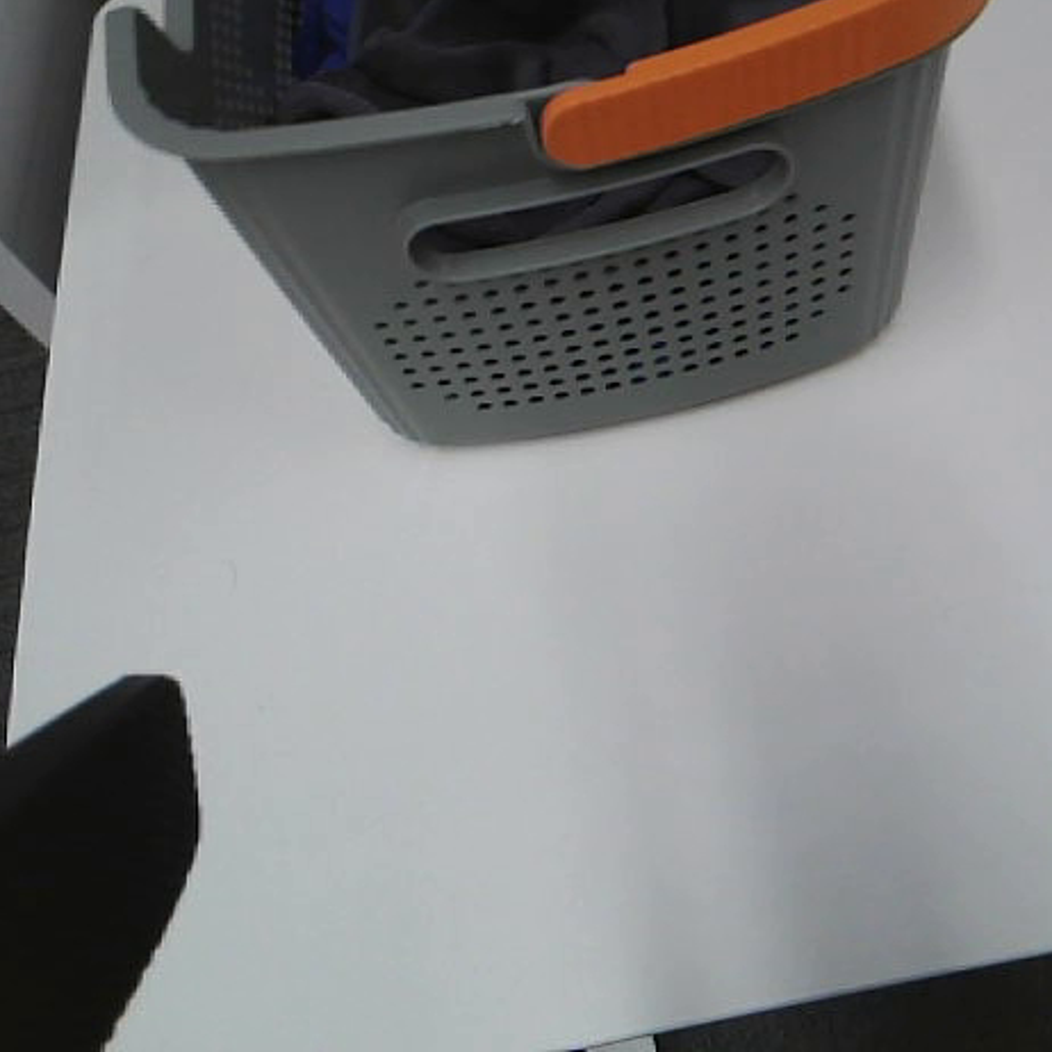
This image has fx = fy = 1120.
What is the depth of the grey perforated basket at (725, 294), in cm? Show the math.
Real size ≈ 24.9 cm
Opposite edges: (202, 181), (905, 269)
Size in pixels = √((905 - 202)² + (269 - 181)²) = 708 px
Depth = focal length · real size / size in pixels = 1120 · 24.9 / 708 = 39.4 cm
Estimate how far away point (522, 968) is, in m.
0.381
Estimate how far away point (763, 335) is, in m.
0.428
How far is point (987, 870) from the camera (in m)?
0.373
